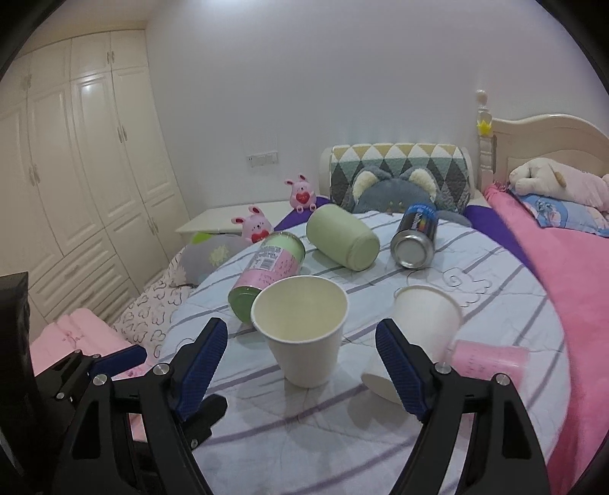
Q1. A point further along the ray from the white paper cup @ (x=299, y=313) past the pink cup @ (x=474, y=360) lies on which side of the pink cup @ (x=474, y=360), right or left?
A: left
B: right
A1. B

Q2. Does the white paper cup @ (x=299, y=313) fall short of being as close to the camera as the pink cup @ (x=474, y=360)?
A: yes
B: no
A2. A

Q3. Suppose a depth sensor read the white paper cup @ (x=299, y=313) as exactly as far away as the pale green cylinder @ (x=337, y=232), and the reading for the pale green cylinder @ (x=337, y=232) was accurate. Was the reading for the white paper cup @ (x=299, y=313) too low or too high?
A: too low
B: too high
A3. B

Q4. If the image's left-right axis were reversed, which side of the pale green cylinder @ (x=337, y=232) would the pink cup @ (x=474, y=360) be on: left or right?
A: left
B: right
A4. A

